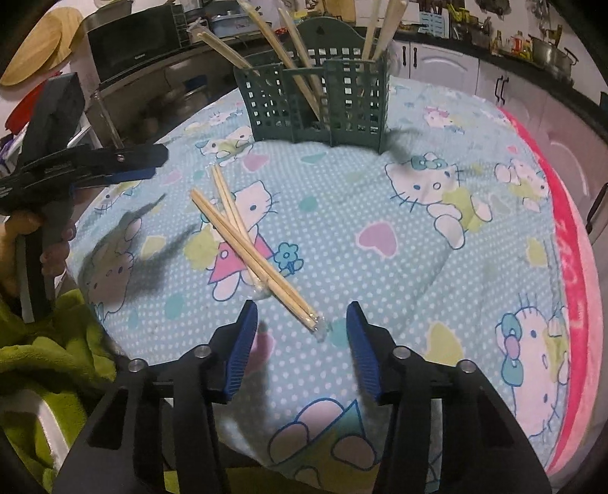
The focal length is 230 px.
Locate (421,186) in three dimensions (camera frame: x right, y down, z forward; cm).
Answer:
(11.2, -5.9, 19.3)

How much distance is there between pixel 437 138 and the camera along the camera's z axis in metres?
0.25

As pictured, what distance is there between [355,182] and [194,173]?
0.649 feet

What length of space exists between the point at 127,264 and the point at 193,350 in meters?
0.17

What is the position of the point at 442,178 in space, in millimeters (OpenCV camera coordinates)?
(141, -71, 197)

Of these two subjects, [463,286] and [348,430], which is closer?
[348,430]

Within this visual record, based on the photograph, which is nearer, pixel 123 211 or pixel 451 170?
pixel 451 170

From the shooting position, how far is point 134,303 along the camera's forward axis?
15.6 centimetres

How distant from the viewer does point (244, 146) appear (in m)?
0.29

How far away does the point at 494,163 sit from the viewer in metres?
0.20

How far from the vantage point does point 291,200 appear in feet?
0.66

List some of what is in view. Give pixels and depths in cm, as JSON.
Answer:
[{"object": "cartoon-cat cloth", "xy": [418, 266], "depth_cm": 14.4}]

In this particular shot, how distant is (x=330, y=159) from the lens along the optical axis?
0.23 metres

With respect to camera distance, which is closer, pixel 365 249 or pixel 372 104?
pixel 365 249

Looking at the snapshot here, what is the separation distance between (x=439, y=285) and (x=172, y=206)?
0.858 ft

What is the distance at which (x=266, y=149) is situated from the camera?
0.885 ft

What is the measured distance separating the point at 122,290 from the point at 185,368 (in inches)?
6.25

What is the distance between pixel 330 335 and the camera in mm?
126
